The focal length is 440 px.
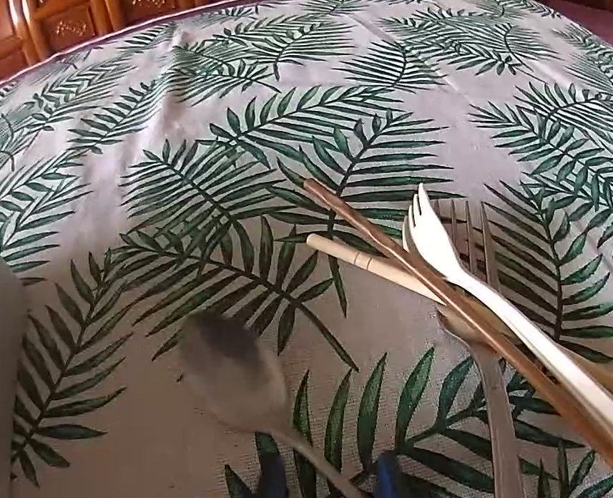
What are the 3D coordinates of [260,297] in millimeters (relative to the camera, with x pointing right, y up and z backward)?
(-18, -18, -167)

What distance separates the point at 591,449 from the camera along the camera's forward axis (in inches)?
4.39

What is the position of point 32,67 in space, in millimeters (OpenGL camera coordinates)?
(-698, 518, -919)

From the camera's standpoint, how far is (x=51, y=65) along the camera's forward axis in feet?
1.52

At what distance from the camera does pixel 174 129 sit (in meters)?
0.27

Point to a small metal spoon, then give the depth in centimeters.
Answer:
[236,370], 14.6 centimeters

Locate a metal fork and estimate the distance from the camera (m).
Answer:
(497, 399), 0.128 m

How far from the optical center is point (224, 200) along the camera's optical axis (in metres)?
0.21

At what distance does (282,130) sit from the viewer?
25.2cm

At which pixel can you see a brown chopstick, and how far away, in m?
(523, 370), 0.131 m

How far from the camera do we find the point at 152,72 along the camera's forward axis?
35.7 cm

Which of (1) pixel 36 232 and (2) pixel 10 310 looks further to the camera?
(1) pixel 36 232

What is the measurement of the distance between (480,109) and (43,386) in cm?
28.3

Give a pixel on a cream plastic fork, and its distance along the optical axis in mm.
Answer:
[560, 357], 124 mm

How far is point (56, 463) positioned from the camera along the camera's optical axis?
0.12m

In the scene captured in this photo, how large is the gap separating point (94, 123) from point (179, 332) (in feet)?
0.74

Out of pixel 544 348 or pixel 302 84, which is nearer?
pixel 544 348

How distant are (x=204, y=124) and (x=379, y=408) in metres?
0.21

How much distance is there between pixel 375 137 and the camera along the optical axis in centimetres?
23.7

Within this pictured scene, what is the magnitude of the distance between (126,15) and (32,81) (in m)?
0.69

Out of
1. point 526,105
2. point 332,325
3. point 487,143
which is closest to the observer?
point 332,325
